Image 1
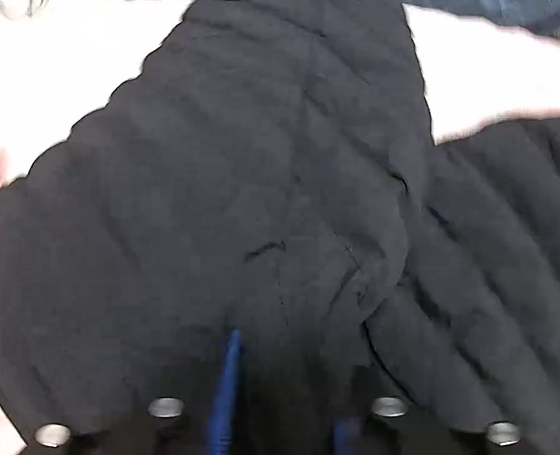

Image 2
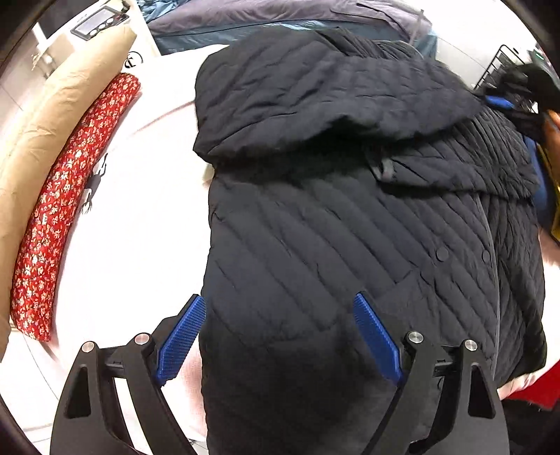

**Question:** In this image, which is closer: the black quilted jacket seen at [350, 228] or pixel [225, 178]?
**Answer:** black quilted jacket seen at [350, 228]

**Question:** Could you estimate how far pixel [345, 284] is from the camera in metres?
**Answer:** 0.146

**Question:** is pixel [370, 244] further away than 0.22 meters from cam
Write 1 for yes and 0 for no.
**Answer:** 0

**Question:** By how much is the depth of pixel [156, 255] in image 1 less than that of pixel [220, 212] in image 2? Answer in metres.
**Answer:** 0.050

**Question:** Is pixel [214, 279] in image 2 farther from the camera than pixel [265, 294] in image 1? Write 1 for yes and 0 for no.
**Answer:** 1

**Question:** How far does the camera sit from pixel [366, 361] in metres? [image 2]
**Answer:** 0.123

